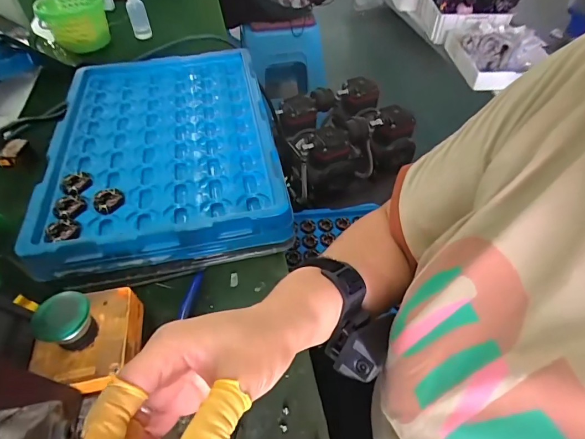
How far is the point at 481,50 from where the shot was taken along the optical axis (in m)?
1.523

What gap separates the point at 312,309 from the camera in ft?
0.847

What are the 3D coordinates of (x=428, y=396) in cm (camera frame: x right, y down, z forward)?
(8.6, 11.3, 23.8)

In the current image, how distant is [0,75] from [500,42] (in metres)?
1.649

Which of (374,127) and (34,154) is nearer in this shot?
(34,154)

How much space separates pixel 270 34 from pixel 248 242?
3.843ft

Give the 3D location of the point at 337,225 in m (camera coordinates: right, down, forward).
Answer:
(0.097, 0.012, 0.799)

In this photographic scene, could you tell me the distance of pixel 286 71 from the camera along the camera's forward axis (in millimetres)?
1564

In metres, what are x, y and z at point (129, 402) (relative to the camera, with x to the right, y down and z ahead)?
(-0.077, 0.086, 0.175)

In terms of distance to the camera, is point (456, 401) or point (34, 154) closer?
point (456, 401)

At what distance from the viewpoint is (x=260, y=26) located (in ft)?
4.452

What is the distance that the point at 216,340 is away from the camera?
0.201m

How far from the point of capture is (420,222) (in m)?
0.310

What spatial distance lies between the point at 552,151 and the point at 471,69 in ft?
5.058

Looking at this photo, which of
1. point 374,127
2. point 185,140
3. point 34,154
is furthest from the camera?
point 374,127

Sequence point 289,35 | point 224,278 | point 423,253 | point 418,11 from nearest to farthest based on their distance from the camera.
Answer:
point 423,253, point 224,278, point 289,35, point 418,11

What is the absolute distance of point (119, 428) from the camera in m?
0.168

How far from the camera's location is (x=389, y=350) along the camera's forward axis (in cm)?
27.9

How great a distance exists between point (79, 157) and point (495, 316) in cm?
48.7

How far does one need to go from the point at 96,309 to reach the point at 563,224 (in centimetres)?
33.1

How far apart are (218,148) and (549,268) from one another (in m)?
0.378

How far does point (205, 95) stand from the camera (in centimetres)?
55.6

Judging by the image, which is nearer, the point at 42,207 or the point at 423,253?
the point at 423,253
